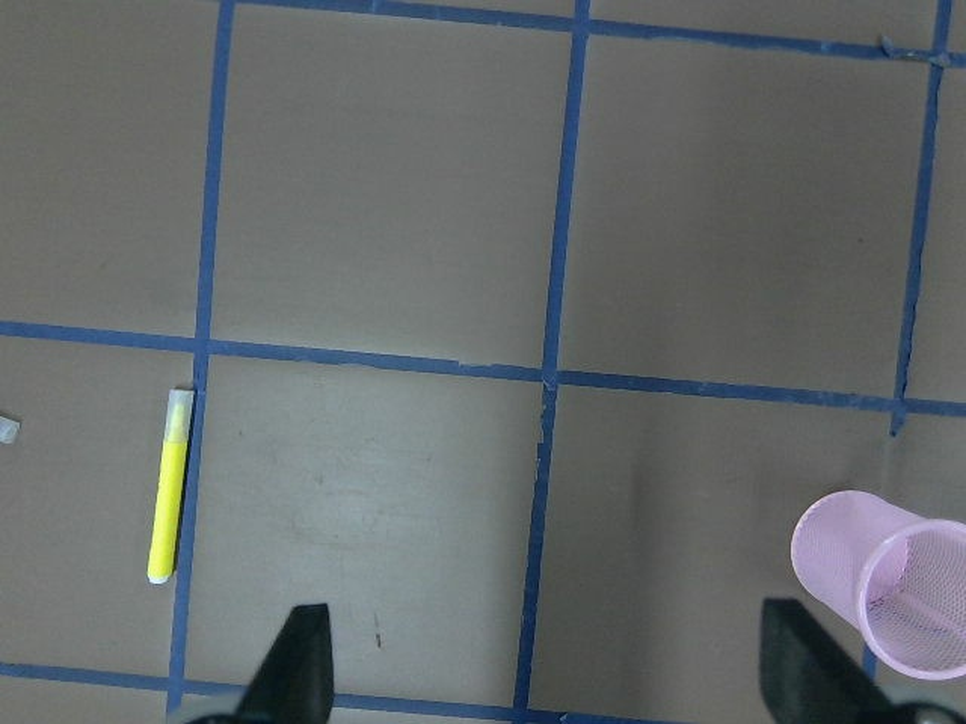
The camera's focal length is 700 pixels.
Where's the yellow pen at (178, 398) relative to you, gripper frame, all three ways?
222 mm to the left; 1 mm up; 316 mm forward

